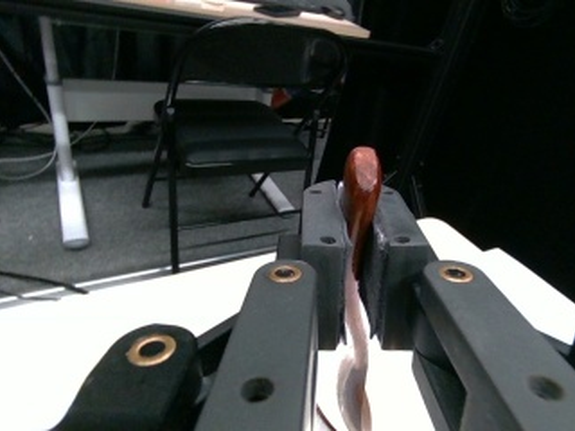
- Tell me if the spoon is beyond 200 millimetres from the camera.
- No
